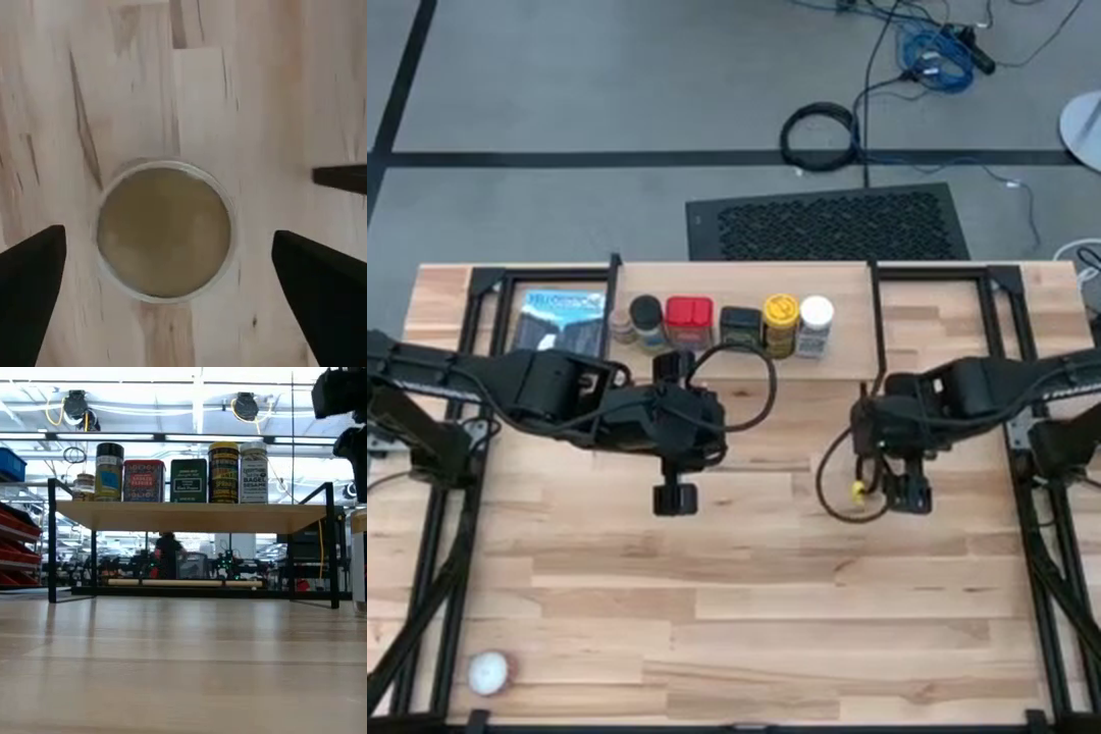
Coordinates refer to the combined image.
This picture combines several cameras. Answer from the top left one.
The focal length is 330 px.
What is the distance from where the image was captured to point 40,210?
0.753 ft

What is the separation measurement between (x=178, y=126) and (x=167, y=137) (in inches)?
0.43

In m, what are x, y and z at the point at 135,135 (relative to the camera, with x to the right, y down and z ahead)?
(-0.035, -0.034, 0.231)

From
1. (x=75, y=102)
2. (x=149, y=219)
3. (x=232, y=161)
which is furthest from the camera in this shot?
(x=232, y=161)

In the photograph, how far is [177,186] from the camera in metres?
0.13

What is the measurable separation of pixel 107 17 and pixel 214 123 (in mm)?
102

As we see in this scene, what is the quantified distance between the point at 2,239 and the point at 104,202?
0.493 feet

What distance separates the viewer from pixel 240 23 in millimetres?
230

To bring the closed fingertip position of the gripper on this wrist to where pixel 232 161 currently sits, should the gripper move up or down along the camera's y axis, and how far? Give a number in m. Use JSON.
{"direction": "up", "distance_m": 0.035}

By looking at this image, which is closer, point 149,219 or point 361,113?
point 149,219

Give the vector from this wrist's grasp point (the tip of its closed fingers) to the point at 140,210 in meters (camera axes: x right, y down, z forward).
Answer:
(-0.013, -0.009, 0.019)

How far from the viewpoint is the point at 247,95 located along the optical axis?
238mm

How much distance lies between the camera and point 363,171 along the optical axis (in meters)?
0.26

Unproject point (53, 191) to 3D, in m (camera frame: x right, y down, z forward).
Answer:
(-0.094, 0.006, 0.229)

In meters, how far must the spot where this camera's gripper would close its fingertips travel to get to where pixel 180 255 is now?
0.03

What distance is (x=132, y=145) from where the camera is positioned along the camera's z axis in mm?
232

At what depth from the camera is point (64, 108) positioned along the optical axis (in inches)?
8.73

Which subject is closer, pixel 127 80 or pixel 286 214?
pixel 127 80

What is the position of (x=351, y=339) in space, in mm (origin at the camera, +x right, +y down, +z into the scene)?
(37, 35, 78)

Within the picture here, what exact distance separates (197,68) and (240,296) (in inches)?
6.74

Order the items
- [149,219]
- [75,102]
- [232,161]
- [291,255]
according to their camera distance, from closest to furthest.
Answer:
[291,255], [149,219], [75,102], [232,161]

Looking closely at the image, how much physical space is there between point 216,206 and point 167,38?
0.474ft

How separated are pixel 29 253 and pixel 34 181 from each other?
165 millimetres

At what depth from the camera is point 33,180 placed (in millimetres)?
226

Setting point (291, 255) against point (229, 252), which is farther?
point (229, 252)

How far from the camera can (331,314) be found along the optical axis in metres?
0.08

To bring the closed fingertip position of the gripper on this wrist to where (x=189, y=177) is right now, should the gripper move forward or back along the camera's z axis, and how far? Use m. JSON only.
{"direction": "forward", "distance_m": 0.018}
